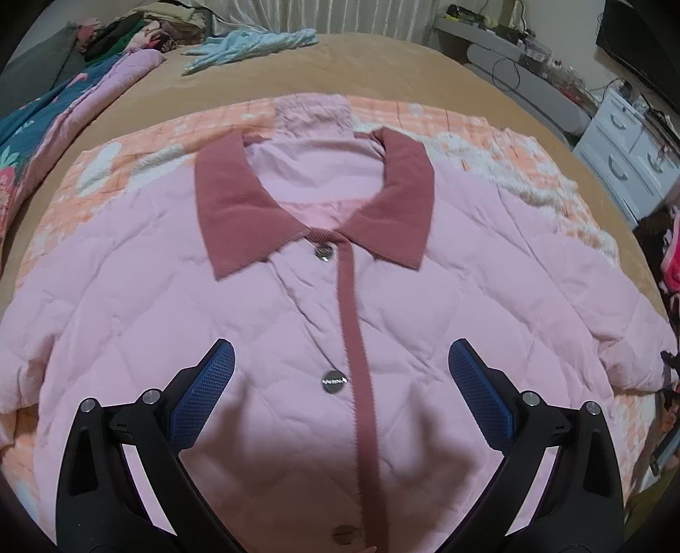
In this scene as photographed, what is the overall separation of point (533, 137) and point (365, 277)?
0.618 meters

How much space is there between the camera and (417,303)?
175 millimetres

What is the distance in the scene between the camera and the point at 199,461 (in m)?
0.107

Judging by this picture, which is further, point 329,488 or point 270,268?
point 270,268

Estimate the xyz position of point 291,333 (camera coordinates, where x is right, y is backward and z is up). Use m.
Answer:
(-0.030, -0.159, -0.039)

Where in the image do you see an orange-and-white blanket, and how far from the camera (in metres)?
(127, 161), 0.273 metres

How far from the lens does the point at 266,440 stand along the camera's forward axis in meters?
0.122

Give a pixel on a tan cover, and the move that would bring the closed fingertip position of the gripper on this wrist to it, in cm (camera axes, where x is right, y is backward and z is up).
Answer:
(382, 64), offset (12.6, -44.8, 63.5)

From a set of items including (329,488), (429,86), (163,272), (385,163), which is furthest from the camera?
(429,86)

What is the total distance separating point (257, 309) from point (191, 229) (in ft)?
0.306

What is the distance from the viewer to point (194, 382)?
7.2cm

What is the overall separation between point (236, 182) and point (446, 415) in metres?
0.238

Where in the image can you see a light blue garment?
[251,43]

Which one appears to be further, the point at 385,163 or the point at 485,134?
the point at 485,134

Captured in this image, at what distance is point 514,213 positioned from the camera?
22.5 cm

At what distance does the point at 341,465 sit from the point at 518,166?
46.0cm

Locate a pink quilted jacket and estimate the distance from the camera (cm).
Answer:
[238,314], 16.1 cm

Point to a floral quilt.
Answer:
(38,127)

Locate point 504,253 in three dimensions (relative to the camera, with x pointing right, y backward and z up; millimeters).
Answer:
(145, -197, 15)

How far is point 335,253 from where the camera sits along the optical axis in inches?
7.62

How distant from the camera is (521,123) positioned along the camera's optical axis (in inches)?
19.11

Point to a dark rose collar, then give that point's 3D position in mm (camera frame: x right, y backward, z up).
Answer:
[229, 212], at (-87, -192, 46)

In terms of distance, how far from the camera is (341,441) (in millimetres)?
125
